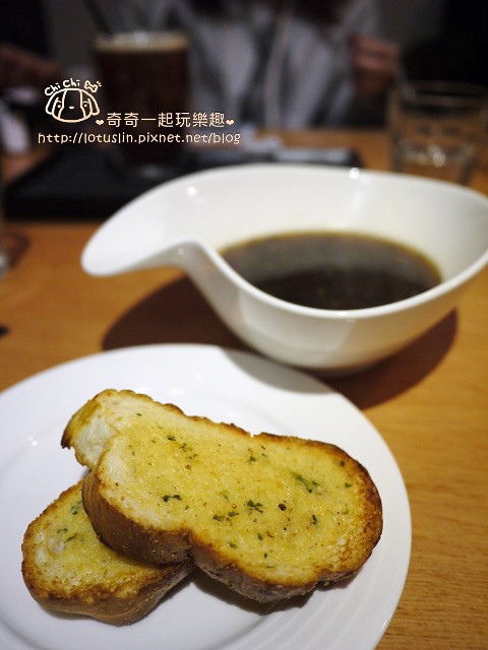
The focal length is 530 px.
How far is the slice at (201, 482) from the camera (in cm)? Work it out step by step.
Edges: (61, 444), (382, 530)
Physical size: about 11.0 cm
Apparent size = sqrt((382 - 61)^2 + (530 - 444)^2) = 332 px
Distance from the camera = focal length * physical size / apparent size = 530 * 11.0 / 332 = 17.6 cm
